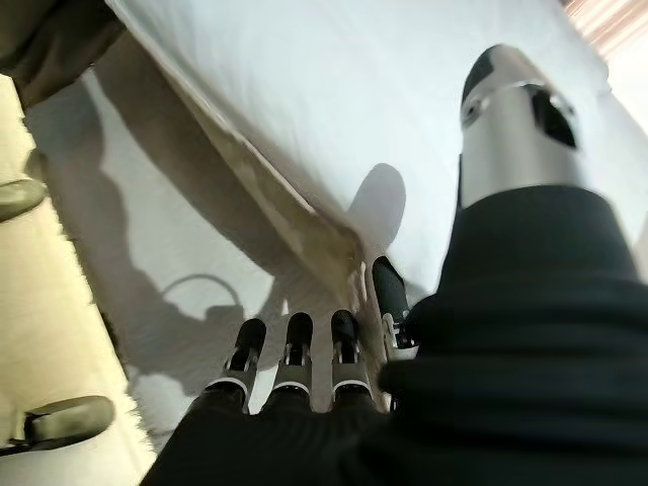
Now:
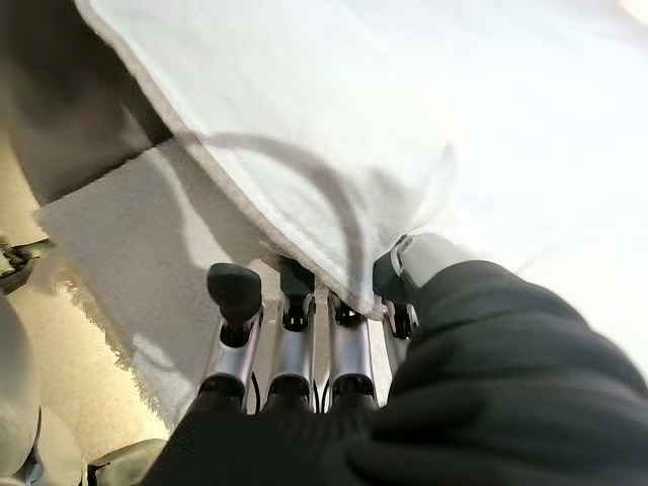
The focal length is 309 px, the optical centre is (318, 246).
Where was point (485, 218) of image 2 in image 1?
[322, 95]
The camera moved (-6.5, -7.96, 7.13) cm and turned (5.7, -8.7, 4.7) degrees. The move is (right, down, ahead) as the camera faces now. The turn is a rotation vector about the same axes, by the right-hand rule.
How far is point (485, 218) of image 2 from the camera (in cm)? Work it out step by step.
Match in image 1: (322, 95)
Lens distortion: small
Without the rotation = (322, 95) rotated by (-5.7, 8.7, -4.7) degrees = (357, 128)
Disparity in x = 357 - 485 = -128 px
Pixels from centre = 357 - 318 = 39 px
Depth = (focal length * move right - pixels from centre * move ahead) / disparity = (309 * (-6.5) - 39 * 7.13) / (-128) = (-2008.5 - 278.07) / (-128) = -2286.57 / (-128) = 17.9 cm
